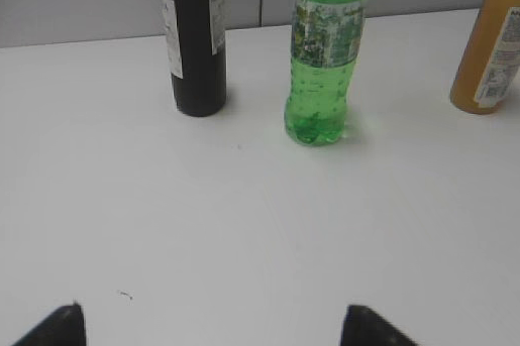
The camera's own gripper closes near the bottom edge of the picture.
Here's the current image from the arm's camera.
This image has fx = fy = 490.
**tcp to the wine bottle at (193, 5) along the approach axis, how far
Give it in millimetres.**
368

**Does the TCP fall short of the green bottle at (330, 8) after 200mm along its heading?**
Yes

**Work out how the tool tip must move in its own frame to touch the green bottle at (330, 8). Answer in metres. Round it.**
0.09 right, 0.08 up, 0.31 forward

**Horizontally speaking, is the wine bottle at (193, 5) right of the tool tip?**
No

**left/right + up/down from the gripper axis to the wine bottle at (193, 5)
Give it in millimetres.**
12 left, 88 up

